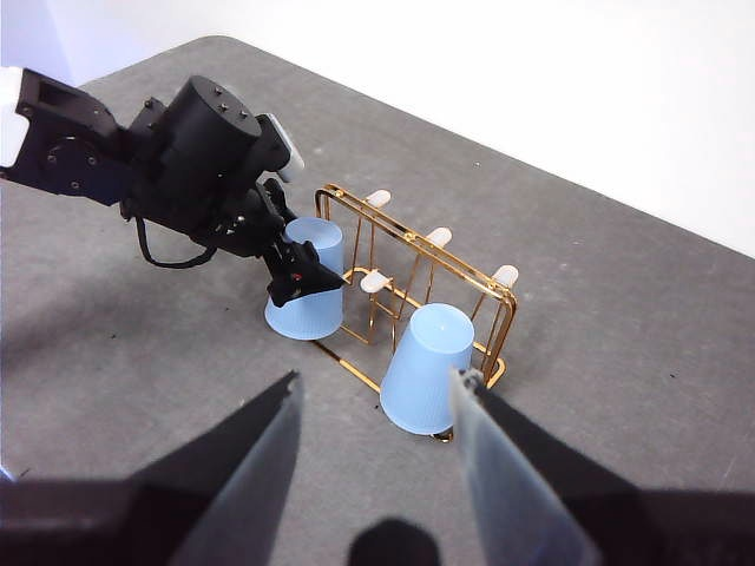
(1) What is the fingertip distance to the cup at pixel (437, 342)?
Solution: 30.5 cm.
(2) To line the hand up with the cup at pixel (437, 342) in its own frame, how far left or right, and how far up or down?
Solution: Right 4.2 cm; down 13.2 cm.
